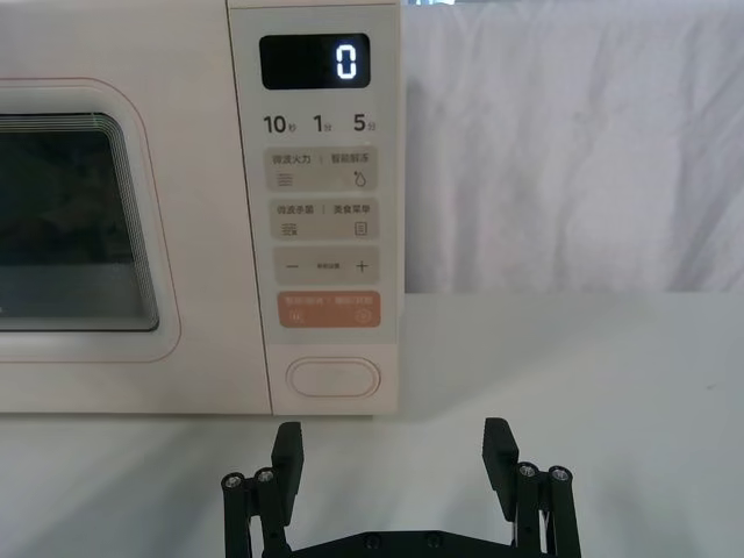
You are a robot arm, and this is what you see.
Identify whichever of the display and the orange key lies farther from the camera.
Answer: The orange key
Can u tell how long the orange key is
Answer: 59 millimeters
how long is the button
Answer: 57 millimeters
